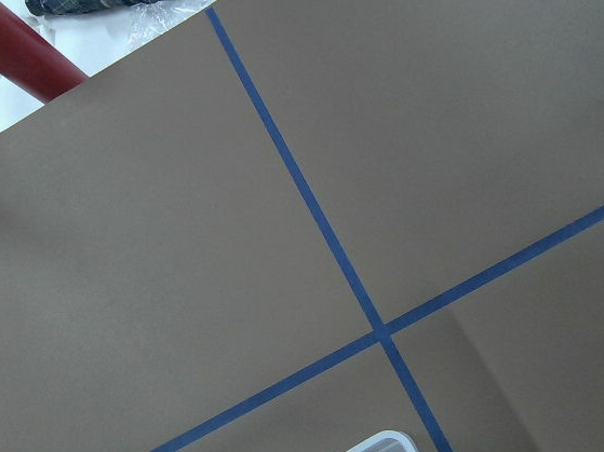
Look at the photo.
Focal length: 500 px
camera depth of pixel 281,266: 453 millimeters
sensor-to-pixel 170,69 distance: 544 millimeters
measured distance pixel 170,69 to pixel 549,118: 382 millimeters
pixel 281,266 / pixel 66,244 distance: 230 millimeters
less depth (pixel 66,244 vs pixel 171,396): pixel 171,396
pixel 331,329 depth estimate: 427 millimeters
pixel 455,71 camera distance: 461 millimeters
